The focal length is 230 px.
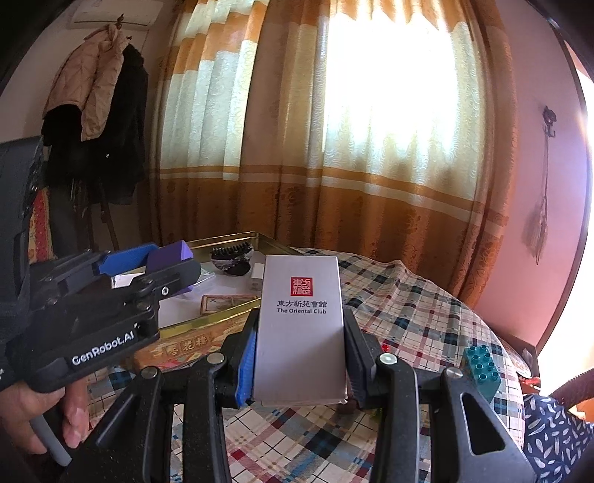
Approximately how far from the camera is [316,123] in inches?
27.15

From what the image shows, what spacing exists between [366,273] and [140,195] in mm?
1720

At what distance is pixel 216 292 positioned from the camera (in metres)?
0.314

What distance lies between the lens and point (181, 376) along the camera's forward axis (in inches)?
2.72

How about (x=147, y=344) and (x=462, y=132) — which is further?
(x=462, y=132)

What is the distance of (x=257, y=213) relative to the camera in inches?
33.29

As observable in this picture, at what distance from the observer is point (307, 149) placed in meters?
0.737

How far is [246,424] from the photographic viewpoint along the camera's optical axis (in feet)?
0.488

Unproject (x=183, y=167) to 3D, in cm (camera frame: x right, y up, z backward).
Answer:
(-67.7, 51.9, -113.3)

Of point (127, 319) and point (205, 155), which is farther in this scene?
point (205, 155)

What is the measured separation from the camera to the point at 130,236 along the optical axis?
1.442 m

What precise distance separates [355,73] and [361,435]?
904mm

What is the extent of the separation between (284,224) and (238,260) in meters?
0.537

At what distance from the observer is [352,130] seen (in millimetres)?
668

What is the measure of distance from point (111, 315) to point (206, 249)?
0.325 m

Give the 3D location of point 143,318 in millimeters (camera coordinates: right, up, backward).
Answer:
(-68, -27, -79)

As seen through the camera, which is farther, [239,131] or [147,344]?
[239,131]

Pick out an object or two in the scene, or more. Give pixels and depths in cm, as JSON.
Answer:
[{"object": "teal studded brick", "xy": [480, 367], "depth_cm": 15.6}, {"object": "tall white box", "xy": [300, 327], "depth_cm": 10.1}, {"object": "desk", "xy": [426, 316], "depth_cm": 31.0}]
